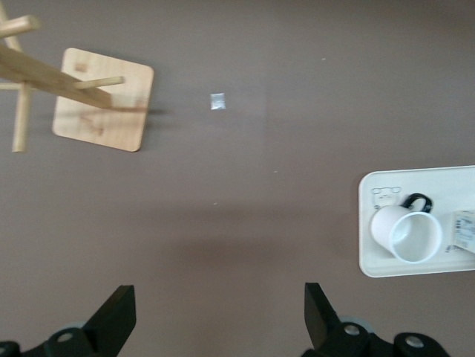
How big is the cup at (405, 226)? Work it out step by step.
True span ≈ 11.0 cm
Edge pixels: (396, 205), (421, 262)
Span in the image = √((421 - 396)² + (262 - 205)²) = 62 px
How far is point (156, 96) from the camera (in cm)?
54.1
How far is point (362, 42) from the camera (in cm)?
54.3
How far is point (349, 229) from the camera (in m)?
0.585
